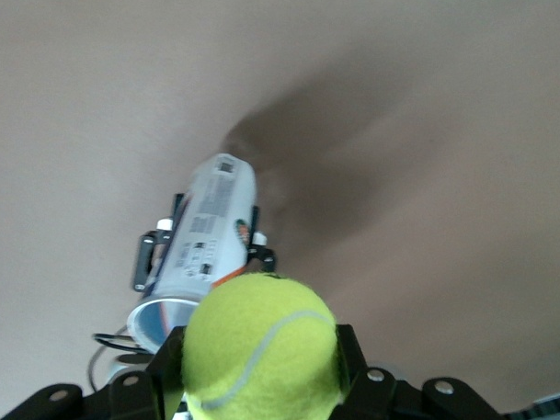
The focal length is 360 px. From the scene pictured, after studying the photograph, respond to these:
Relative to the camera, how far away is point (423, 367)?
64.0 centimetres

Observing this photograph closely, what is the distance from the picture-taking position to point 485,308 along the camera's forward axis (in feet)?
1.77

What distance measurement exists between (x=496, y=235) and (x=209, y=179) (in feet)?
1.25

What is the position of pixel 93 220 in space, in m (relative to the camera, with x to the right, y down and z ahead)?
(-0.266, 0.014, 0.508)

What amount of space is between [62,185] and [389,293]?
1.621 ft

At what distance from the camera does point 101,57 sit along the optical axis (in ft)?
1.26

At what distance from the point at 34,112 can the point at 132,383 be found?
433mm

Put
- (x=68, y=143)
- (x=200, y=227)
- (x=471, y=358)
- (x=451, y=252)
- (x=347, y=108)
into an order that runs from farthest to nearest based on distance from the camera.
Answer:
(x=471, y=358)
(x=451, y=252)
(x=68, y=143)
(x=347, y=108)
(x=200, y=227)

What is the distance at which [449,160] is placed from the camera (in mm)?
414

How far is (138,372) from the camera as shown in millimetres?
115

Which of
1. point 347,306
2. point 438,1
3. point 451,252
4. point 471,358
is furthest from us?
point 471,358

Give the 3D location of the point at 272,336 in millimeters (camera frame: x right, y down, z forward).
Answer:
(-3, 45, 126)

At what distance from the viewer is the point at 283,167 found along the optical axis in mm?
441

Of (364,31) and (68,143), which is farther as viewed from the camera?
(68,143)

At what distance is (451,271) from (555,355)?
0.28 metres

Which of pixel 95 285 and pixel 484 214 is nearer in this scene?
pixel 484 214

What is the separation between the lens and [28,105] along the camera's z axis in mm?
419

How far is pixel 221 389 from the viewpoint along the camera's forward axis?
4.72 inches

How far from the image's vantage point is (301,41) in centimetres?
35.8

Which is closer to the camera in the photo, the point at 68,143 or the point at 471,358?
the point at 68,143

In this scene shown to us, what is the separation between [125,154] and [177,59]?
14.0cm

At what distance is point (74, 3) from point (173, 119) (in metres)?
0.14

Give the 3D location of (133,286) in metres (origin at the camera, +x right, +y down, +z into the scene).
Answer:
(-0.144, 0.075, 0.352)
